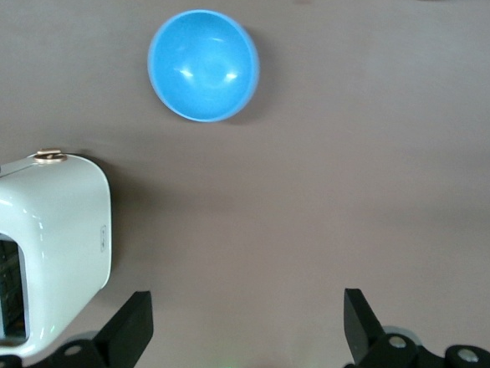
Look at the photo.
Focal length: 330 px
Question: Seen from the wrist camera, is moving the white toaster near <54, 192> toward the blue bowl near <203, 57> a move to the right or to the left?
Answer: right

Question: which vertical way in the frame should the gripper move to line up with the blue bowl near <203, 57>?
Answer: up

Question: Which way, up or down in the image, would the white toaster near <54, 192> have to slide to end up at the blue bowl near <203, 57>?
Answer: up

